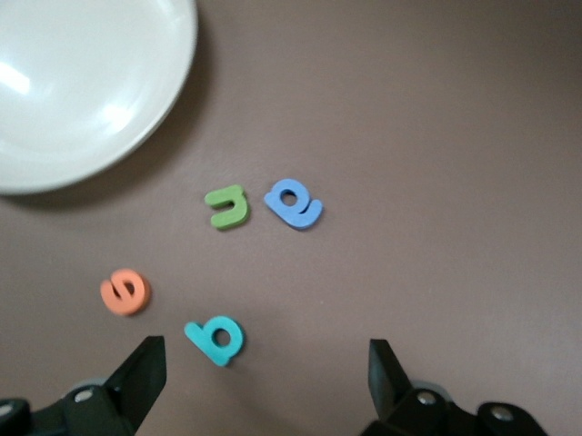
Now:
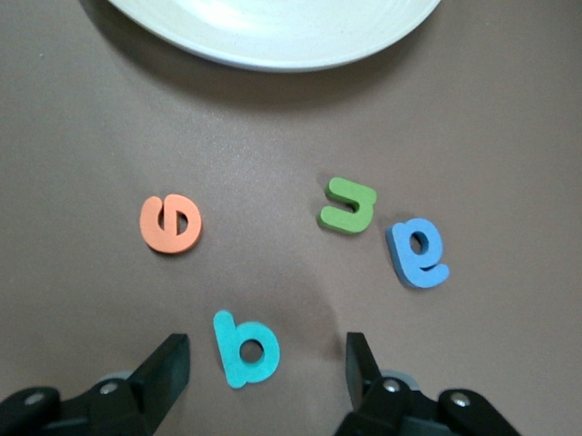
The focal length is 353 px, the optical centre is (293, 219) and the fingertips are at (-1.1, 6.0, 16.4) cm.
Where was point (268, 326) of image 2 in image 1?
[222, 315]
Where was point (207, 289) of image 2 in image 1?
[172, 316]
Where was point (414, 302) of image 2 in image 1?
[312, 237]
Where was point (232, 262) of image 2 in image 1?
[178, 290]
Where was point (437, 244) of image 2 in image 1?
[302, 190]
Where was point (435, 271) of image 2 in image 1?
[310, 208]
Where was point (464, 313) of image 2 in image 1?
[353, 222]
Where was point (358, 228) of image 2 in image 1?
[241, 216]
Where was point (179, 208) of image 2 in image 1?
[123, 277]
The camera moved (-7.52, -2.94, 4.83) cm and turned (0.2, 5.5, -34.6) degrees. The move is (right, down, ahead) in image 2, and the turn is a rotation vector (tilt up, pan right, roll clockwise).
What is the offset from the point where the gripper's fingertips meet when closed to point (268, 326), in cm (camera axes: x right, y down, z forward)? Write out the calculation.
Same point in image 1: (222, 315)
Lens distortion: small
Corrected for the turn = (222, 315) rotated by (-0.2, -5.5, 34.6) degrees = (144, 250)
Disparity in x = 144 - 268 = -124 px
Pixels from centre = 144 - 293 = -149 px
Depth = (focal length * move right - pixels from centre * move ahead) / disparity = (353 * (-7.52) - (-149) * 4.83) / (-124) = (-2654.56 - (-719.67)) / (-124) = -1934.89 / (-124) = 15.6 cm
Right of the camera = (x - centre x) * depth / focal length = (268 - 293) * 15.6 / 353 = -1.1 cm
Down from the camera = (y - centre y) * depth / focal length = (326 - 219) * 15.6 / 353 = 4.7 cm
Offset = (right, down, depth) - fingertips = (-1.1, 4.7, 15.6) - (-1.1, 6.0, 16.4) = (0.0, -1.3, -0.8) cm
Between the fingers? maybe
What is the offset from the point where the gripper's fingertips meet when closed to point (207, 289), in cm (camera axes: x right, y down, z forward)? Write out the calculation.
Same point in image 1: (172, 316)
Lens distortion: small
Corrected for the turn = (172, 316) rotated by (-0.2, -5.5, 34.6) degrees = (98, 222)
Disparity in x = 98 - 207 = -109 px
Pixels from centre = 98 - 293 = -195 px
Depth = (focal length * move right - pixels from centre * move ahead) / disparity = (353 * (-7.52) - (-195) * 4.83) / (-109) = (-2654.56 - (-941.85)) / (-109) = -1712.71 / (-109) = 15.7 cm
Right of the camera = (x - centre x) * depth / focal length = (207 - 293) * 15.7 / 353 = -3.8 cm
Down from the camera = (y - centre y) * depth / focal length = (289 - 219) * 15.7 / 353 = 3.1 cm
Offset = (right, down, depth) - fingertips = (-3.8, 3.1, 15.7) - (-1.1, 6.0, 16.4) = (-2.7, -2.9, -0.7) cm
Between the fingers? no
